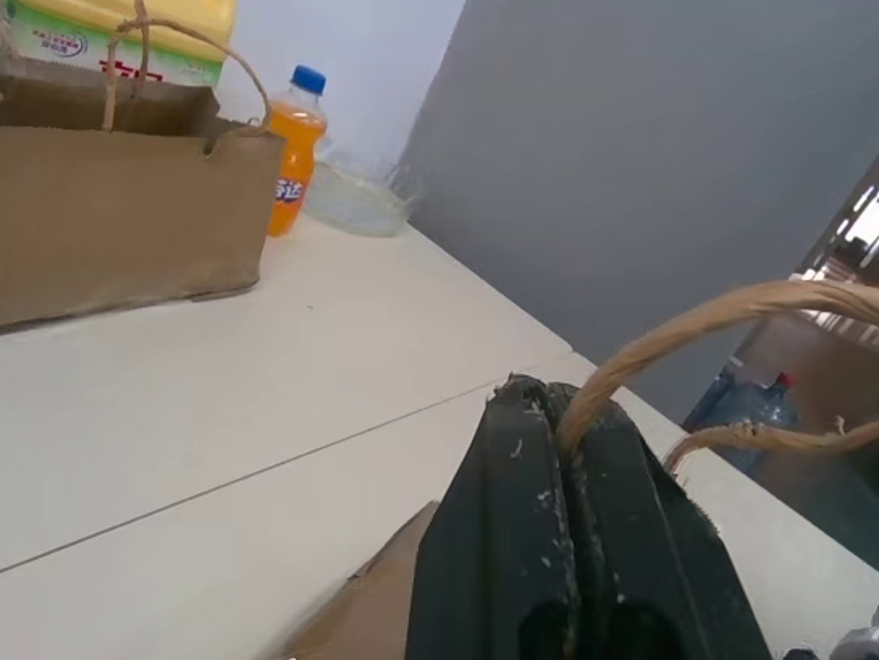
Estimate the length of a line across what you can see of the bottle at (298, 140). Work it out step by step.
Physical span ≈ 13.3 cm
Endpoints: (297, 214), (299, 67)
Apparent span = √((299 - 297)² + (214 - 67)²) = 147 px
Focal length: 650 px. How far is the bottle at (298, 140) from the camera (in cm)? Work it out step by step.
Depth = focal length · physical span / apparent span = 650 · 13.3 / 147 = 58.8 cm
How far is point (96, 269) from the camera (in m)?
0.387
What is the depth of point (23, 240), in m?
0.339
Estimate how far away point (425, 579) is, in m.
0.063
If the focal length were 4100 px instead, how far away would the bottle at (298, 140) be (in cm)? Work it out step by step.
Depth = focal length · physical span / apparent span = 4100 · 13.3 / 147 = 371.0 cm
